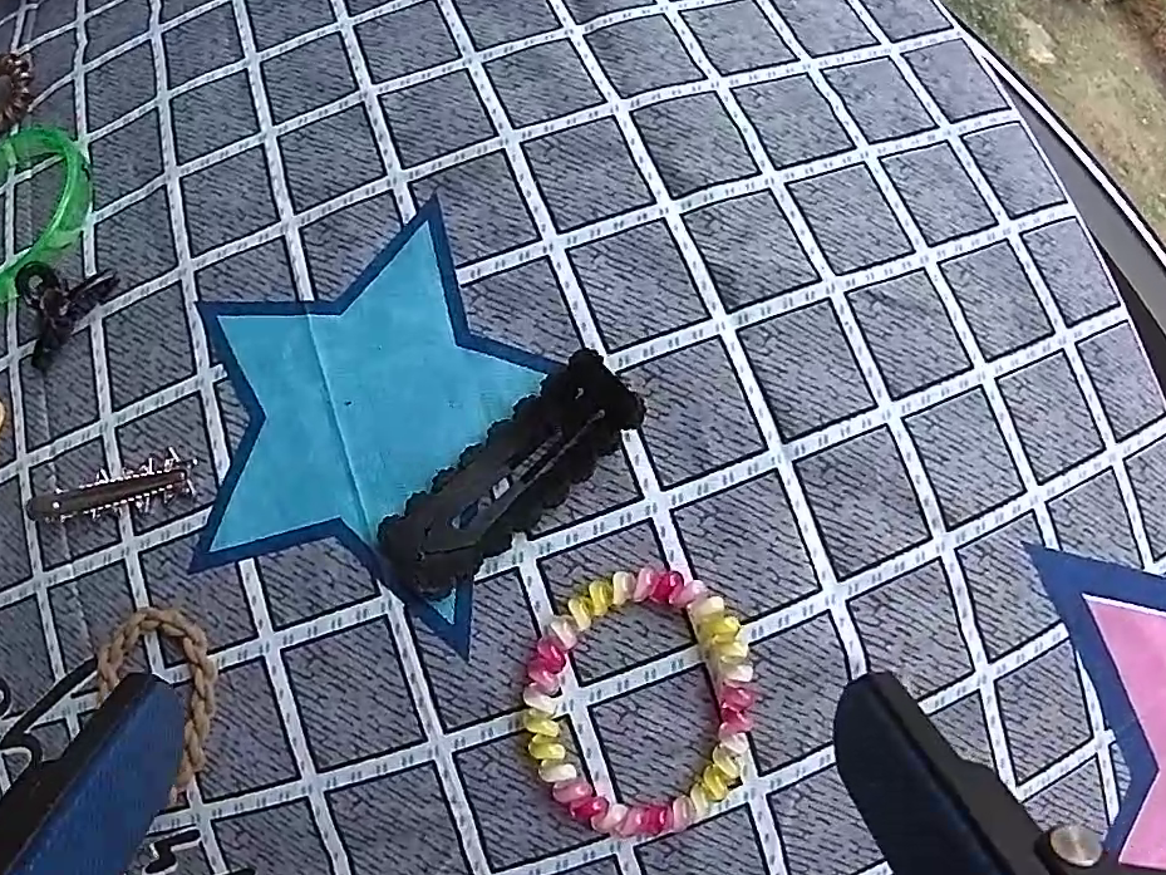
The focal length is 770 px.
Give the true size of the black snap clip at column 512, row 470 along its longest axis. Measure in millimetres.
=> 82mm
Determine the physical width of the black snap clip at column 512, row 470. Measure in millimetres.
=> 27mm
